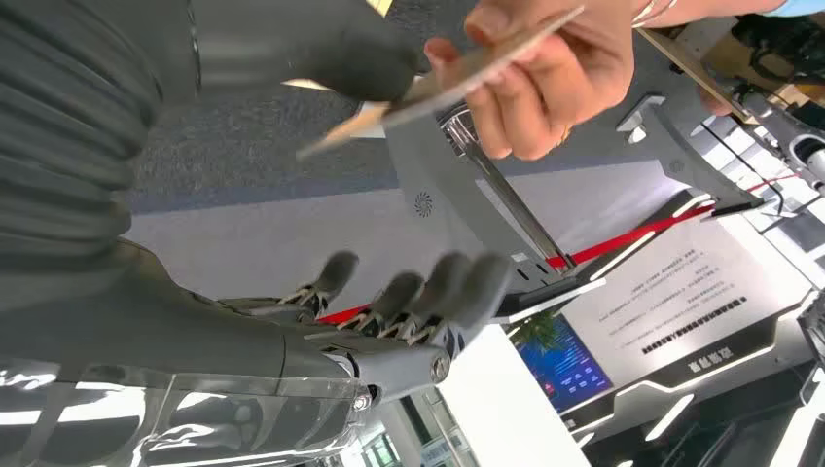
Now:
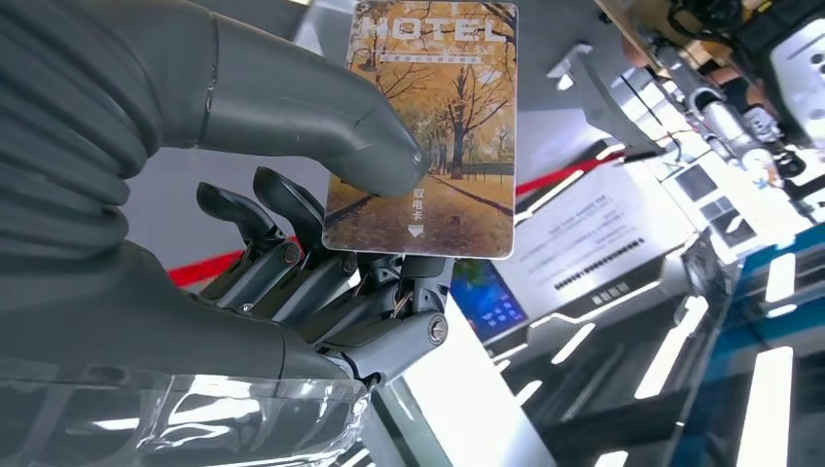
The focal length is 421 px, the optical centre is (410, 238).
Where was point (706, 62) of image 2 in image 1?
[803, 105]
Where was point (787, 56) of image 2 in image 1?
out of view
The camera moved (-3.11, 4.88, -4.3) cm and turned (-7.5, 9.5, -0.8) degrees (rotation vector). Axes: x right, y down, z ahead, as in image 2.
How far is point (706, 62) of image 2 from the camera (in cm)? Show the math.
Same point in image 1: (803, 105)
Lens distortion: small
With the camera's turn undone = (803, 105) rotated by (7.5, -9.5, 0.8) degrees = (705, 68)
Disparity in y = 68 - 62 = 6 px, too small to triangulate
Estimated depth ~ 167.9 cm
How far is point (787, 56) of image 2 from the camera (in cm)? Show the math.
Same point in image 1: out of view, so can't triangulate
Estimated depth ~ 133.1 cm
